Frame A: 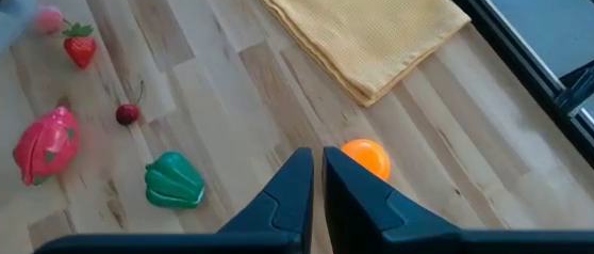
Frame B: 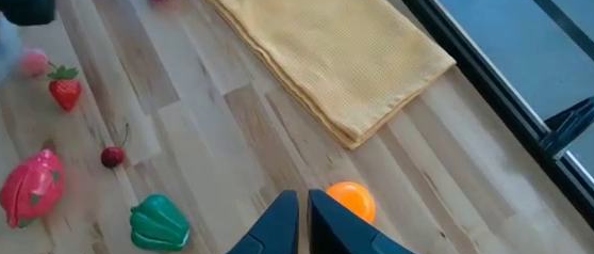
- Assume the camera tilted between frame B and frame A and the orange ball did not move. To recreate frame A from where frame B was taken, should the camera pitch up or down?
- Down
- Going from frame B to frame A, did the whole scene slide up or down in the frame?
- Up
